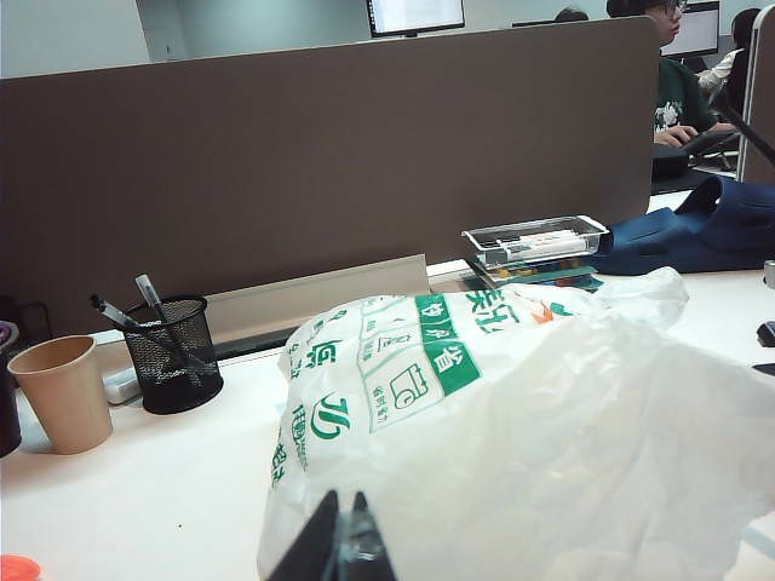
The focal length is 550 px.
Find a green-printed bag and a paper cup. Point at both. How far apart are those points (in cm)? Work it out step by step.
Green-printed bag: pixel (521, 424), depth: about 27.1 cm
Paper cup: pixel (64, 390), depth: about 49.1 cm
Gap across the image: about 35.7 cm
Depth gap = 49.1 - 27.1 = 22.0 cm
Total distance = sqrt(gap across the image^2 + depth gap^2) = sqrt(35.7^2 + 22.0^2) = 41.9 cm
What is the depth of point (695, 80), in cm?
206.4
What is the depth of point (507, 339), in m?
0.296
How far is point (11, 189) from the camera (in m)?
0.649
